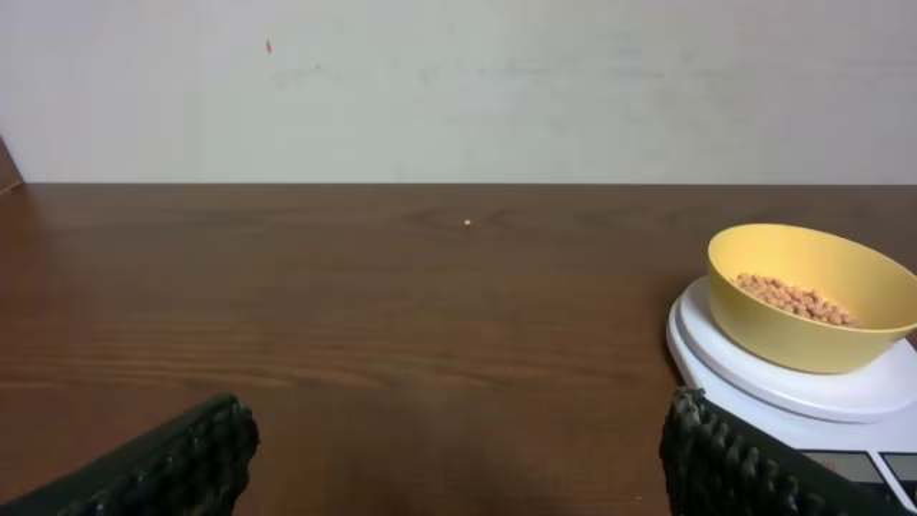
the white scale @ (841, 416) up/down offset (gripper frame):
down 120 millimeters
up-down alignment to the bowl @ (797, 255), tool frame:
down 72 millimeters
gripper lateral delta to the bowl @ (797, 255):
right 243 millimeters
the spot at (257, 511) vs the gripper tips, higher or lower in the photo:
lower
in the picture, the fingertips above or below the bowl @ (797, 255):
below
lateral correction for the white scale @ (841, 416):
right
